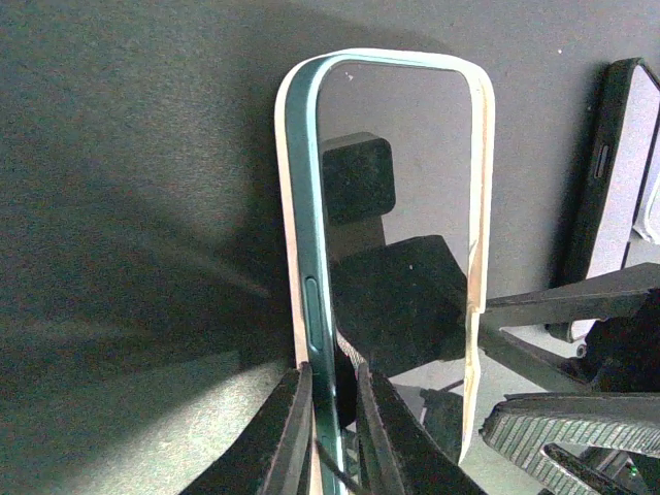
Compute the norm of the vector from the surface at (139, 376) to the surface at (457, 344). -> Roughly 10.4 centimetres in a straight line.
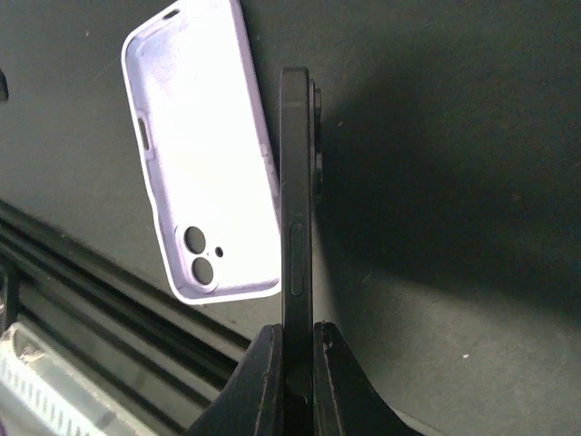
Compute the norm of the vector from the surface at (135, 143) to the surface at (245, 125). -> Roughly 8.3 centimetres in a straight line.
